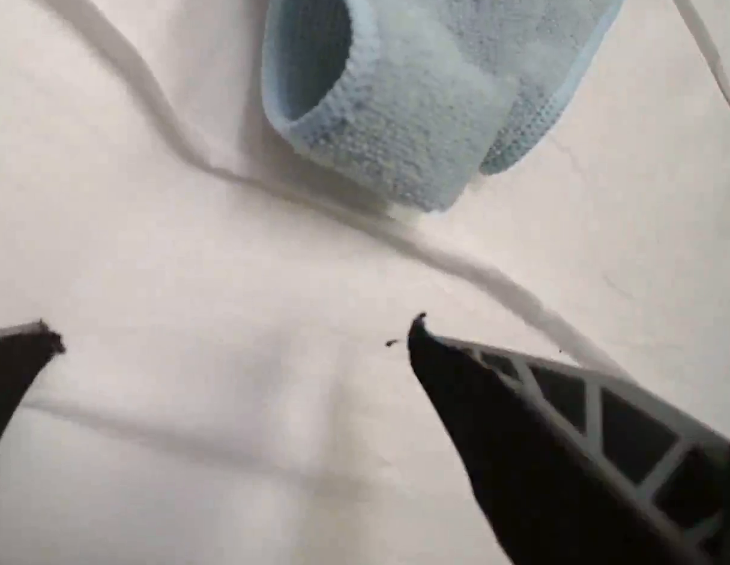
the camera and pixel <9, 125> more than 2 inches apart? yes
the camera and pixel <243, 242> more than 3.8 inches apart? yes
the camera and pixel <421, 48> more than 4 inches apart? yes
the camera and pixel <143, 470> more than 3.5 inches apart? yes
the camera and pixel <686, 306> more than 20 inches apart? no
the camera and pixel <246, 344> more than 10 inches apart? no
